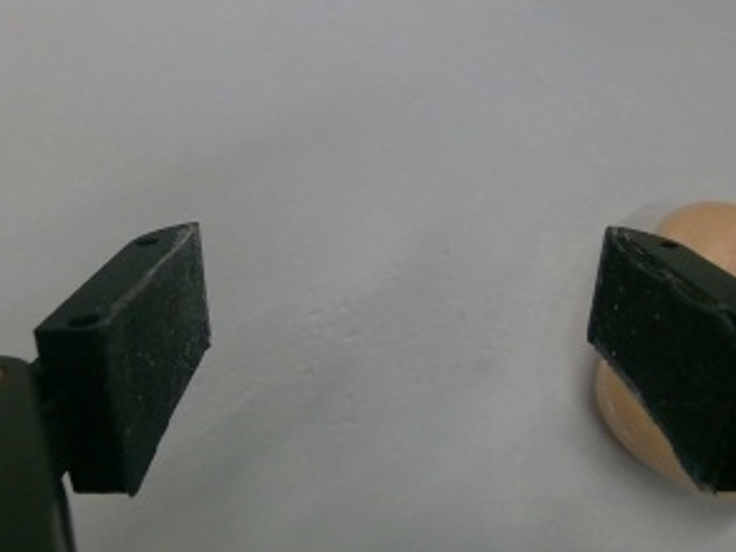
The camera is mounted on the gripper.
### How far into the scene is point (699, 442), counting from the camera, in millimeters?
About 80mm from the camera.

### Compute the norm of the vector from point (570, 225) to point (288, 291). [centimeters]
Around 9.8cm.

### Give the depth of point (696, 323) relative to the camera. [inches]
Maybe 3.2in.

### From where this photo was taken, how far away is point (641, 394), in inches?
3.7in or so.

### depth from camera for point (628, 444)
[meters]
0.147m from the camera.

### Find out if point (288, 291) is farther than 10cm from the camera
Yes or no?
Yes

